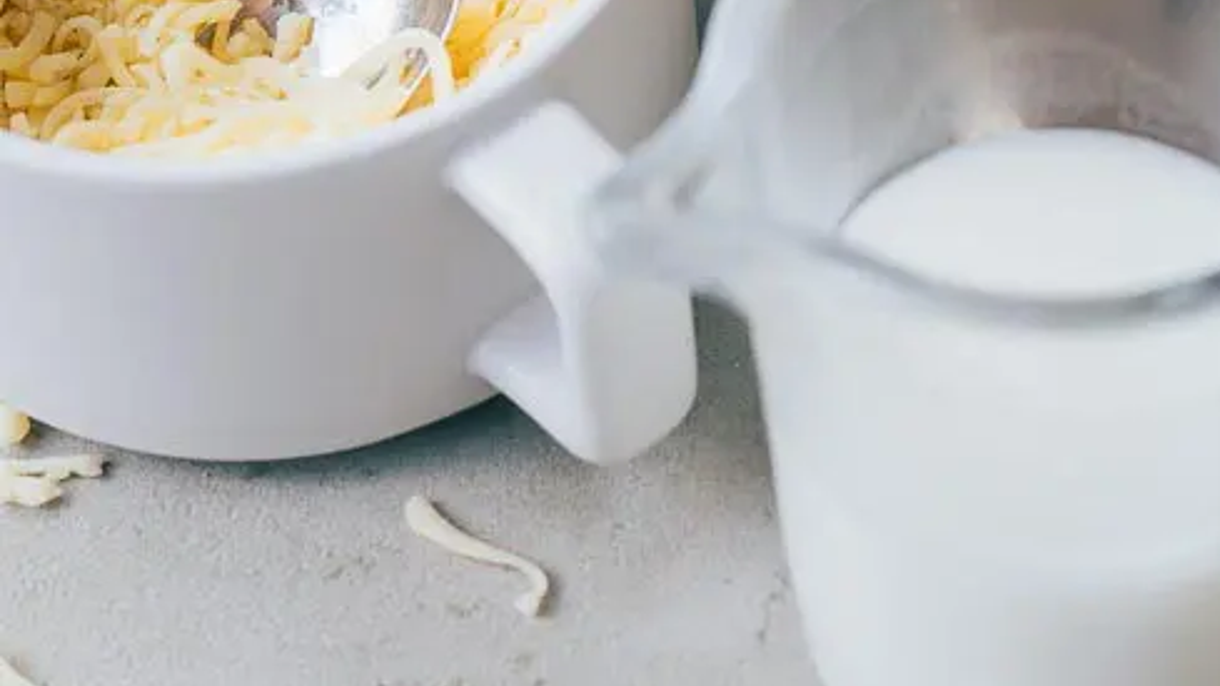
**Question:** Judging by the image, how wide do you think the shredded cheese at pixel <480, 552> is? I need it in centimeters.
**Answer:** 0.3 cm.

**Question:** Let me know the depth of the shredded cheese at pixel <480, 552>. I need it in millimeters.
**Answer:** 584 mm.

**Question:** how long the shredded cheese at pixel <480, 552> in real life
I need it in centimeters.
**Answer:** 2.2 cm.

